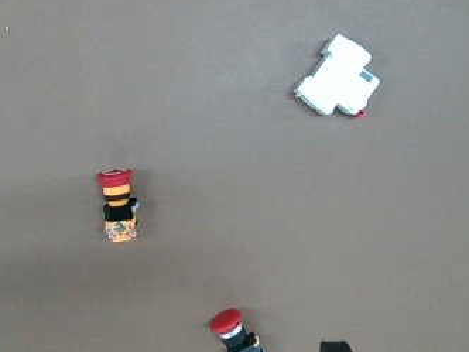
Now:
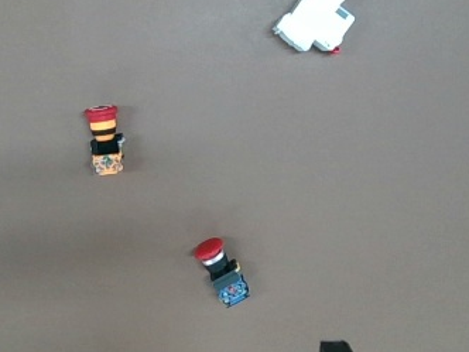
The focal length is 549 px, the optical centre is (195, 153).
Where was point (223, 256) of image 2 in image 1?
[242, 329]
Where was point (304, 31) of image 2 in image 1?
[326, 94]
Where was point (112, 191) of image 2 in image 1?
[125, 258]
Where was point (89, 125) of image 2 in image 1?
[102, 189]
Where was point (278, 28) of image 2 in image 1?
[300, 91]
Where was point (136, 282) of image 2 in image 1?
out of view
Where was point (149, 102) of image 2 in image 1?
[164, 166]
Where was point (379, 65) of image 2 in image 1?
[406, 129]
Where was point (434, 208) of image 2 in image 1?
[468, 280]
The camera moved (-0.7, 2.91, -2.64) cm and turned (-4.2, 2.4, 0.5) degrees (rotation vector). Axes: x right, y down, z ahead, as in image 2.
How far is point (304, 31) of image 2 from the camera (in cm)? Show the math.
In image 1: (326, 94)
Lens distortion: small
With the camera's turn undone = (326, 94) rotated by (4.2, -2.4, -0.5) degrees = (302, 53)
Disparity in y = 53 - 31 = 22 px
Pixels from centre = 53 - 153 = -100 px
Depth = (focal length * move down - pixels from centre * move ahead) / disparity = (549 * 2.91 - (-100) * (-2.64)) / 22 = (1597.59 - 264) / 22 = 1333.59 / 22 = 60.6 cm
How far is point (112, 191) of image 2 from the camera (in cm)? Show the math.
In image 1: (125, 258)
Lens distortion: small
With the camera's turn undone = (125, 258) rotated by (4.2, -2.4, -0.5) degrees = (103, 218)
Disparity in y = 218 - 191 = 27 px
Pixels from centre = 218 - 153 = 65 px
Depth = (focal length * move down - pixels from centre * move ahead) / disparity = (549 * 2.91 - 65 * (-2.64)) / 27 = (1597.59 - (-171.6)) / 27 = 1769.19 / 27 = 65.5 cm
